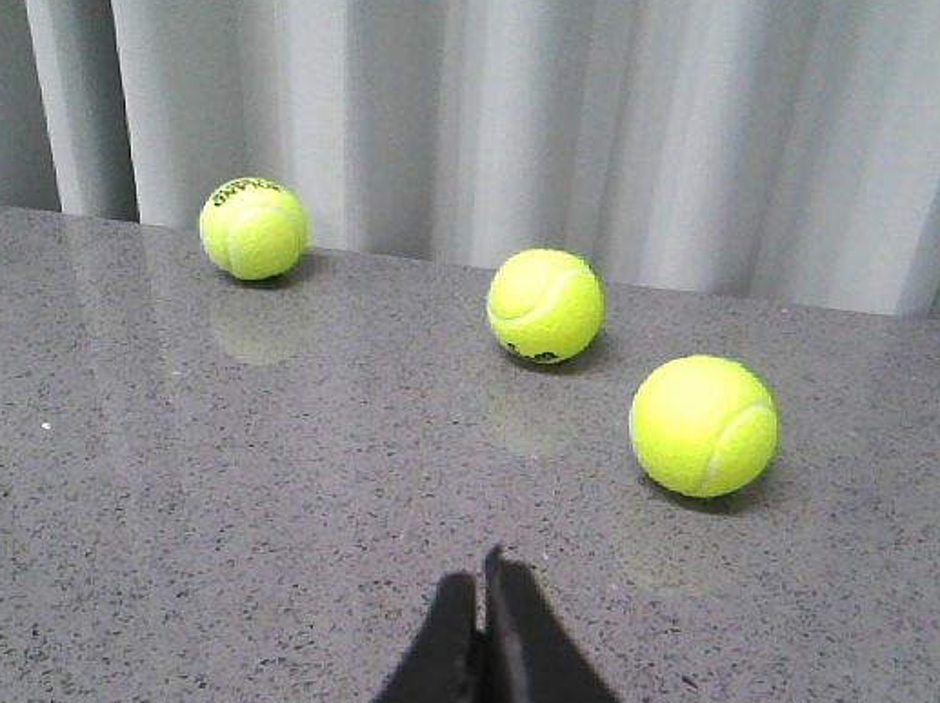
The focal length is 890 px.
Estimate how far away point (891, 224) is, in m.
0.607
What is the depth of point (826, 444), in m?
0.475
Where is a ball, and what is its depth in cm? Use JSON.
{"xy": [704, 427], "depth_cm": 39.4}
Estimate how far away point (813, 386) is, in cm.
52.9
